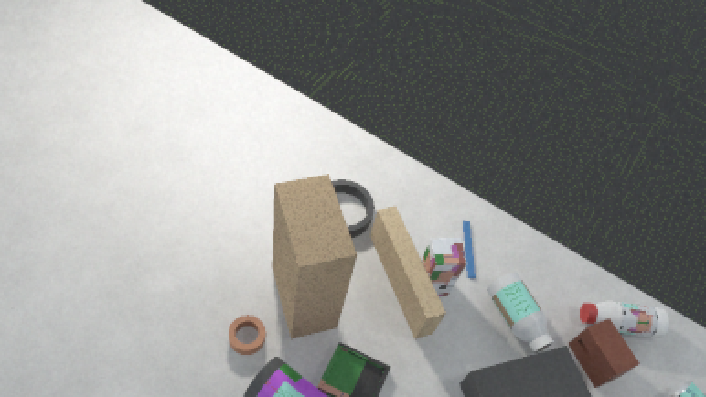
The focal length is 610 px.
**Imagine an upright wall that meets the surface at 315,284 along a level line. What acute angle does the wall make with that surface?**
Roughly 0 degrees

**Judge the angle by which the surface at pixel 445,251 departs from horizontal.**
Roughly 1 degree

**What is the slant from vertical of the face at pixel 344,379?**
Roughly 89 degrees

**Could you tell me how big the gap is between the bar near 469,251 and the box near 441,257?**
Roughly 1.5 inches

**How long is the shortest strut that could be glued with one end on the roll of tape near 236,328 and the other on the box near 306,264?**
Roughly 1.3 inches

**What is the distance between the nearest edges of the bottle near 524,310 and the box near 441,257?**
Roughly 2.1 inches

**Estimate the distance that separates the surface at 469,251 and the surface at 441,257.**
Roughly 5.5 inches

